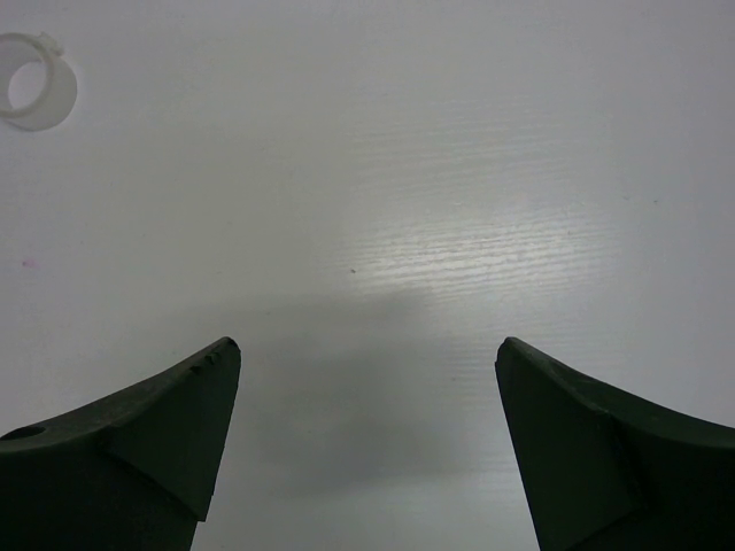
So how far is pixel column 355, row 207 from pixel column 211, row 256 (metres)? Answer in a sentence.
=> The distance is about 0.089 m.
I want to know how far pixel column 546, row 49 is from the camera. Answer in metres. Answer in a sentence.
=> It's 0.260 m away.
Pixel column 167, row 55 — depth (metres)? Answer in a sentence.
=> I'd say 0.269 m.
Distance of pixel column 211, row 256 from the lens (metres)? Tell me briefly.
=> Close to 0.263 m.
